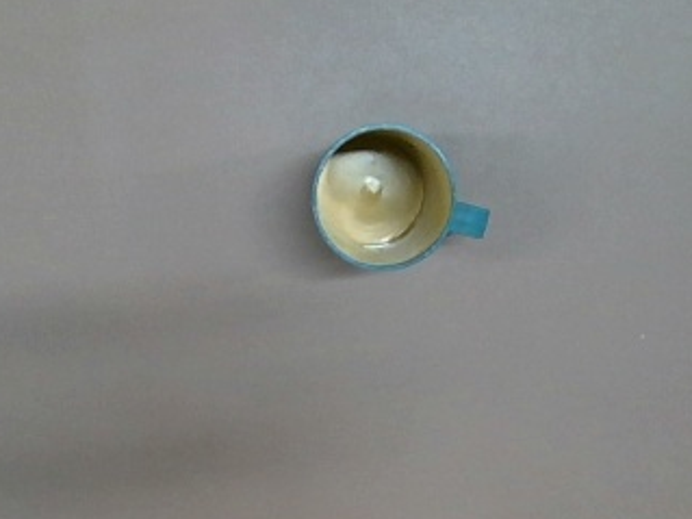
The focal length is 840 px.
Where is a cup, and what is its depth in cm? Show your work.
Location: (385, 205)
Opposite edges: (367, 126), (418, 259)
Size in pixels = √((418 − 367)² + (259 − 126)²) = 142 px
Real size ≈ 9.2 cm
Distance from the camera = focal length × real size / size in pixels = 840 × 9.2 / 142 = 54.4 cm
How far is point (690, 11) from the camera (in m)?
0.533
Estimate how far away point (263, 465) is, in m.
0.612
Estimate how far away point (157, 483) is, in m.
0.616
